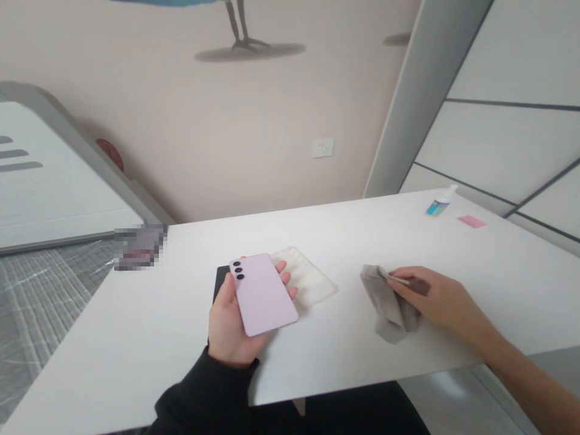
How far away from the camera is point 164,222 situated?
816 millimetres

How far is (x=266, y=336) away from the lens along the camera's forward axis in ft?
0.797

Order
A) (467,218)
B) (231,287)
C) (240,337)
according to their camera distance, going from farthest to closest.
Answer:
(467,218), (231,287), (240,337)

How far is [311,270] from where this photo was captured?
1.210 ft

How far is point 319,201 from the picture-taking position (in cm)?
108.3

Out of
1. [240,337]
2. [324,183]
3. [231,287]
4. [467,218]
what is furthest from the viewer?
[324,183]

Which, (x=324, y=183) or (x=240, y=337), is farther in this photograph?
(x=324, y=183)

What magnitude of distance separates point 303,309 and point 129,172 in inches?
33.67

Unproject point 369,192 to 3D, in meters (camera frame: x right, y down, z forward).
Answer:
(0.408, -0.173, 1.005)

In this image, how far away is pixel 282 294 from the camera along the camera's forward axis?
0.881ft

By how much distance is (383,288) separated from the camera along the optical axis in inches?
12.53

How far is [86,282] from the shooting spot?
0.583 metres

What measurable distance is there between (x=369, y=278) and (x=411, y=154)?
2.231ft

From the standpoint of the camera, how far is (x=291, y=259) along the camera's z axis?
391mm

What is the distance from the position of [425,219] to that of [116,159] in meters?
1.006

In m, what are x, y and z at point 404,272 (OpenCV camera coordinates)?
(0.184, 0.117, 0.311)

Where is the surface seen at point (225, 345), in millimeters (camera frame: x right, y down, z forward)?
(-73, 191, 210)

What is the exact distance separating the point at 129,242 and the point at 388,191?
0.986 meters

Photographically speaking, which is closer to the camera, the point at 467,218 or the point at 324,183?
the point at 467,218

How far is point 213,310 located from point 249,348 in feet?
0.232

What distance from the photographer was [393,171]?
83.8 centimetres

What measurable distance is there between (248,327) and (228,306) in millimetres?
40
